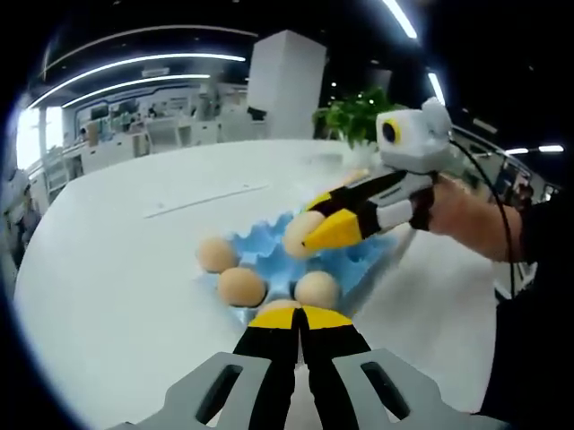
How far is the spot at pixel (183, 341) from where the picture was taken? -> The spot at pixel (183, 341) sits about 12.8 cm away.
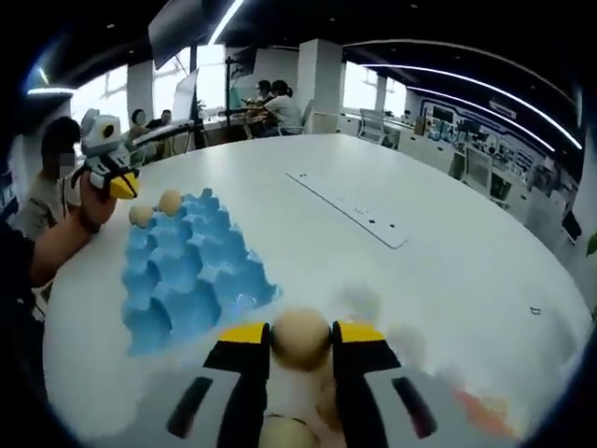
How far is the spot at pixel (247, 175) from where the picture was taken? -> The spot at pixel (247, 175) sits about 42.2 cm away.
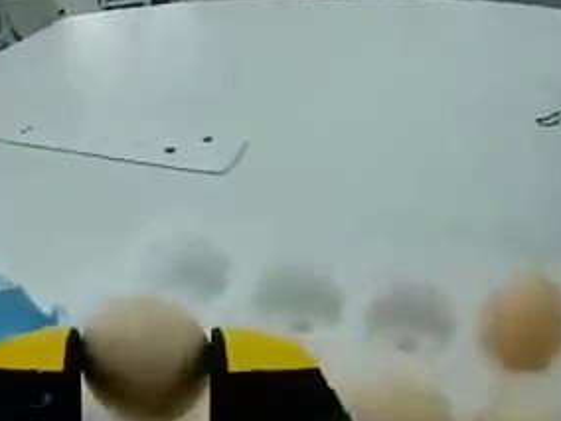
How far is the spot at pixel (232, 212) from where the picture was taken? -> The spot at pixel (232, 212) sits about 27.5 cm away.
